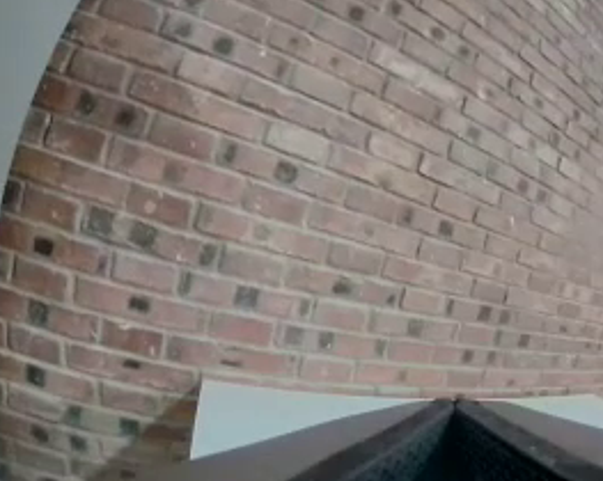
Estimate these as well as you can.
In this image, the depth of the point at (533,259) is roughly 76.5cm.
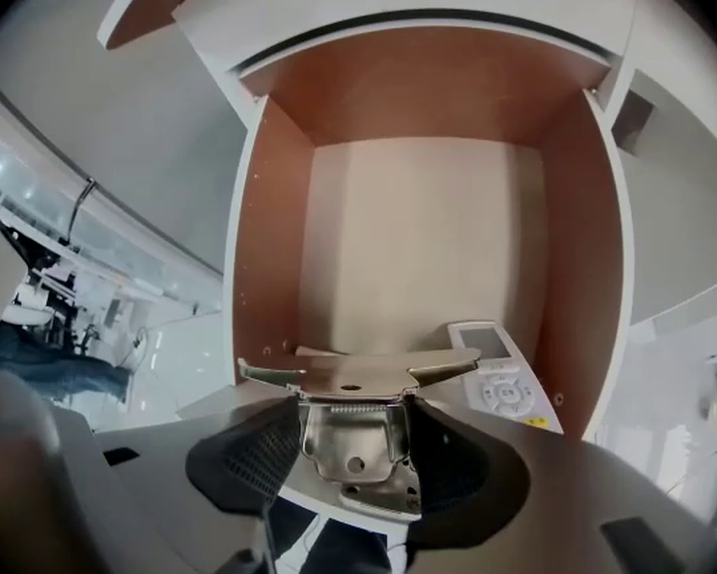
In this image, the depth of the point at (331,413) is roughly 8.0cm.
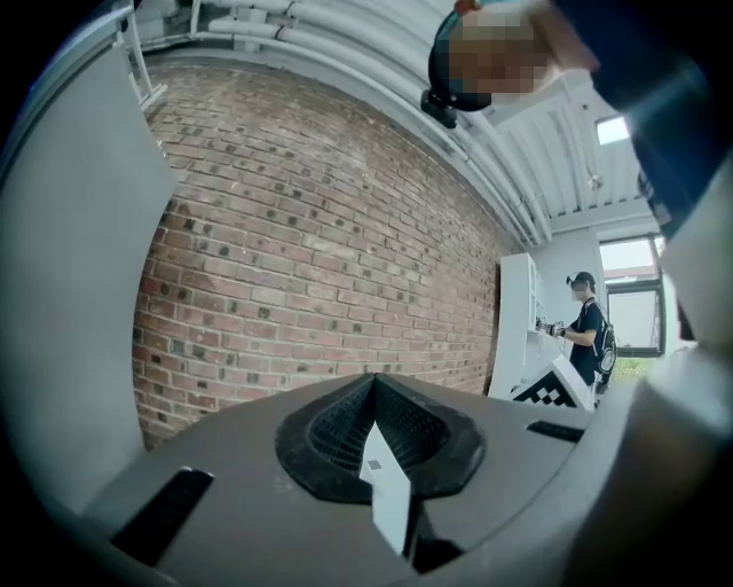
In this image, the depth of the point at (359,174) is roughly 73.9cm.
